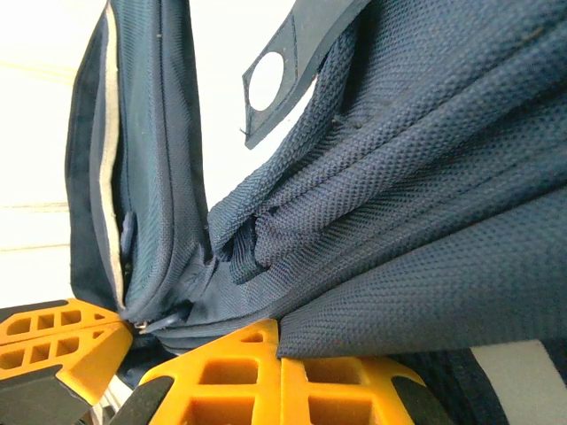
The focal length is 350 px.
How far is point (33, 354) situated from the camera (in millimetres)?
173

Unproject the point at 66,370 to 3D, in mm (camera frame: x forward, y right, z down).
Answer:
(168, -104, 78)

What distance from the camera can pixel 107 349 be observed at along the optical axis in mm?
187

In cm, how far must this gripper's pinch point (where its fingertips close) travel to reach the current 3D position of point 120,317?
14.1

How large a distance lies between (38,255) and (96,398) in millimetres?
530

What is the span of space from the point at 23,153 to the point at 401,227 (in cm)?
66.8

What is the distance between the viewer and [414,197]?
0.07m

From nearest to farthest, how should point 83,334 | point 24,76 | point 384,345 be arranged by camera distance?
point 384,345
point 83,334
point 24,76

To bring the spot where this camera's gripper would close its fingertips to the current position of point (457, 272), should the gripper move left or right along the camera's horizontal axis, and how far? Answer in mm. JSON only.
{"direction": "right", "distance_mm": 28}

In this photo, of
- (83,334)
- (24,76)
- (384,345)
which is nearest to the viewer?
(384,345)

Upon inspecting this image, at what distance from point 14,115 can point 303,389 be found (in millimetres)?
668

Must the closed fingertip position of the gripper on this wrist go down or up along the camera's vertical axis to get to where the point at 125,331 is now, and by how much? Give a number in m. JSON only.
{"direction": "down", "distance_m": 0.036}

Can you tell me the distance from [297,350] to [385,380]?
18mm

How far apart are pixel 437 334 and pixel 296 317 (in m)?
0.03

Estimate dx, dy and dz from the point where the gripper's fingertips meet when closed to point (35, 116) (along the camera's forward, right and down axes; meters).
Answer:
(0.469, -0.400, -0.187)

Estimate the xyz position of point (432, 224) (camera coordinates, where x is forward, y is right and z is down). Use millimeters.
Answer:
(66, 29, 3)

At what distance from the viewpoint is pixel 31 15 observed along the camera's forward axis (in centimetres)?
53.7

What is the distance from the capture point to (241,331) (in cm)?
8.3

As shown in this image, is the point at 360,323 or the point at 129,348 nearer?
the point at 360,323

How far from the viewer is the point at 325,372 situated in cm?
7.3

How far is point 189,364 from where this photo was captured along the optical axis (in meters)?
0.07

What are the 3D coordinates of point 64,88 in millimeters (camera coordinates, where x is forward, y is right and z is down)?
(581, -365, -206)

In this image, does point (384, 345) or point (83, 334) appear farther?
point (83, 334)

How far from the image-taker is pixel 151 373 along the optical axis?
0.215 feet

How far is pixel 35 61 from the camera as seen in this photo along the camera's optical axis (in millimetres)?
549

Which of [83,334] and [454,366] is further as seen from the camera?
[83,334]

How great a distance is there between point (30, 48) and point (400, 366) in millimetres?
692
